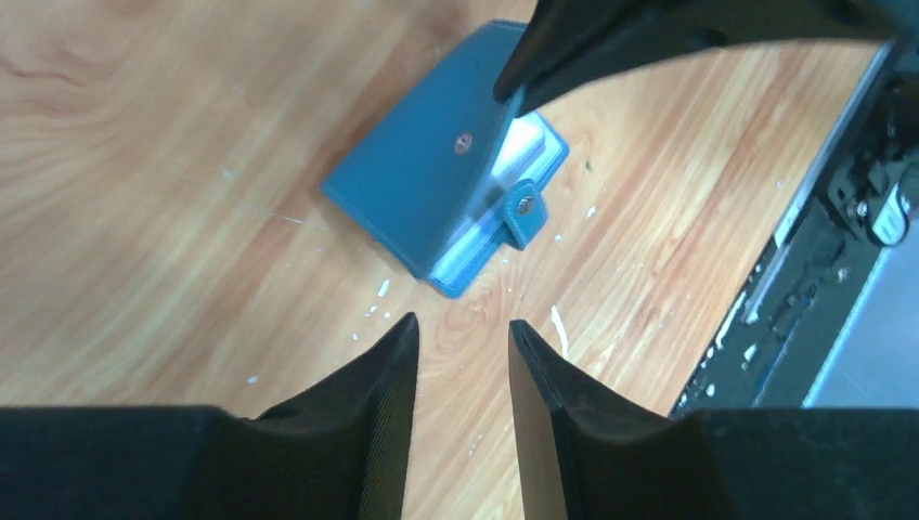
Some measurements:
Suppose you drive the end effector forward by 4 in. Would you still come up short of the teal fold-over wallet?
Nope.
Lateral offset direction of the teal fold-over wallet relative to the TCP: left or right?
Left.
